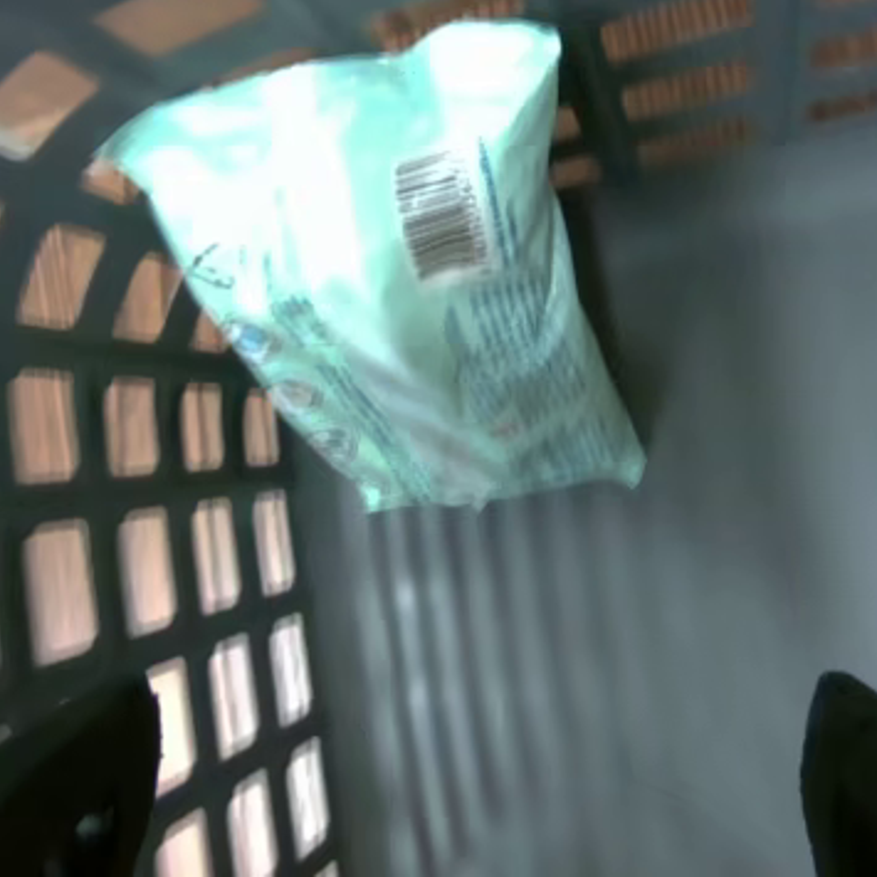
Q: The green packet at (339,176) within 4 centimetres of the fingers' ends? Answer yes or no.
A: no
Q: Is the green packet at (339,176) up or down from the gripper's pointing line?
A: up
